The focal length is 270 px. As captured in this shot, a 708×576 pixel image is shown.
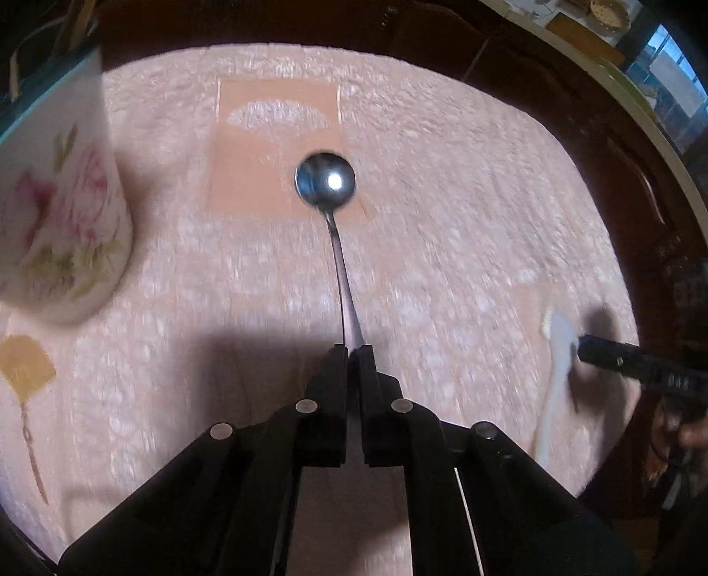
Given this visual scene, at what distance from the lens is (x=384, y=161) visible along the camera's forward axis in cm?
19.0

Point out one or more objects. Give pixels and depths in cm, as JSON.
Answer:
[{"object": "steel spoon", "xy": [326, 185], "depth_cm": 15.3}]

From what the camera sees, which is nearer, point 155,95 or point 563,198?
point 155,95

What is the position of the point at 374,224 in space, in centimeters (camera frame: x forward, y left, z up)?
(16.5, -1.5, 4.0)

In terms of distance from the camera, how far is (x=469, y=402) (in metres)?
0.13

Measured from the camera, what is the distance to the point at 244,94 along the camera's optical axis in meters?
0.16

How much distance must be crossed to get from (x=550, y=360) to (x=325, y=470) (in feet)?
0.60

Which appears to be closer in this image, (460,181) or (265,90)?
(265,90)

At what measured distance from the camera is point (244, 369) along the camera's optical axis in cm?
11.2

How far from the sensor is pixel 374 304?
0.467ft

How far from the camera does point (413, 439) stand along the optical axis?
63mm

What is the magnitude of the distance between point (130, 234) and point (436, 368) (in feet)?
0.62

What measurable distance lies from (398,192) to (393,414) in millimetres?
153

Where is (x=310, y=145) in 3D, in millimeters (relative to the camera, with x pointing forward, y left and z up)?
(173, 28, 102)

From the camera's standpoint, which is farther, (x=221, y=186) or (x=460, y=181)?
(x=460, y=181)

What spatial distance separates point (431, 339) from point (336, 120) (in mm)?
172

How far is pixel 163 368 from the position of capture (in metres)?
0.10

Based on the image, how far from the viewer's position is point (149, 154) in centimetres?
13.3
